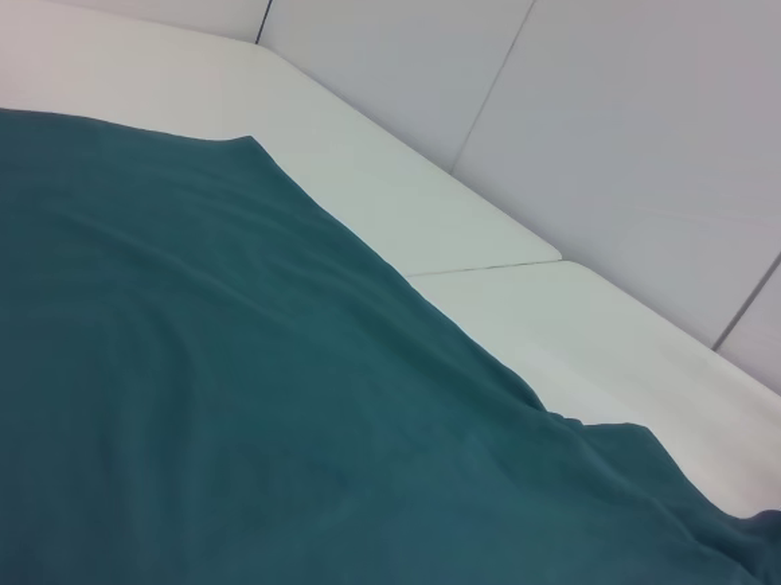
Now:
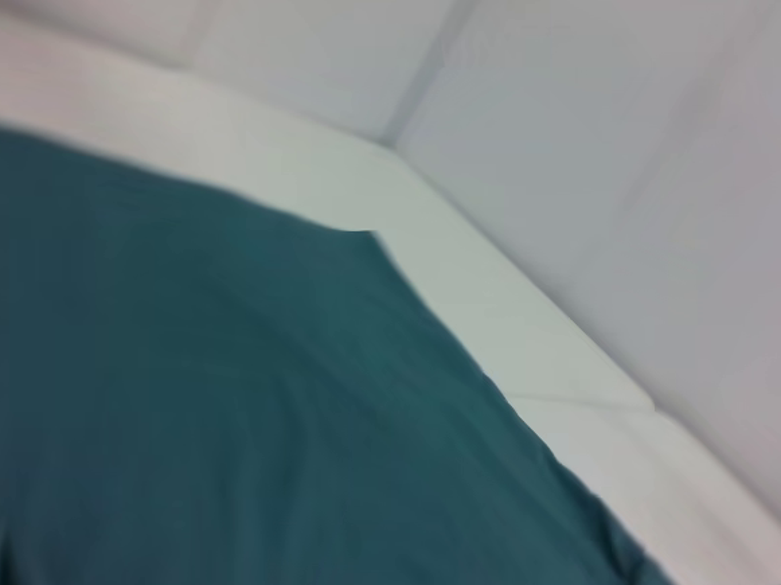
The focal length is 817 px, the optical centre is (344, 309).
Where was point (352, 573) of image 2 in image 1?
[261, 492]
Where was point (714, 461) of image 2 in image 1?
[626, 301]
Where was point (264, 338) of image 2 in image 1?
[137, 270]
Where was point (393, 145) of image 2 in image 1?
[260, 41]
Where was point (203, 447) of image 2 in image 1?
[80, 398]
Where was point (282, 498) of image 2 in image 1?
[176, 433]
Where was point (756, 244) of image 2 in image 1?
[634, 77]
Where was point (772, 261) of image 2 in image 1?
[652, 92]
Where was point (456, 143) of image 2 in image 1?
[326, 26]
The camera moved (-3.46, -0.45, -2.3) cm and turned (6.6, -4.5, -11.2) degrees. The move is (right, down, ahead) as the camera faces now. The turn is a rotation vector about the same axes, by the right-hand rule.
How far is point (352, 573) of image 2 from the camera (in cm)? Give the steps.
In image 1: (261, 492)
Lens distortion: small
Corrected for the turn = (261, 492) rotated by (-6.6, 4.5, 11.2) degrees = (279, 578)
Parallax in x = 279 − 352 = -73 px
Pixels from centre = 279 − 344 = -65 px
Depth = (focal length × move right − pixels from centre × move ahead) ÷ parallax = (817 × (-3.46) − (-65) × (-2.3)) ÷ (-73) = (-2826.82 − 149.5) ÷ (-73) = -2976.32 ÷ (-73) = 40.8 cm
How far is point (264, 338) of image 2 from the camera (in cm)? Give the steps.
In image 1: (137, 270)
Lens distortion: small
Corrected for the turn = (137, 270) rotated by (-6.6, 4.5, 11.2) degrees = (206, 331)
Parallax in x = 206 − 264 = -58 px
Pixels from centre = 206 − 344 = -138 px
Depth = (focal length × move right − pixels from centre × move ahead) ÷ parallax = (817 × (-3.46) − (-138) × (-2.3)) ÷ (-58) = (-2826.82 − 317.4) ÷ (-58) = -3144.22 ÷ (-58) = 54.2 cm
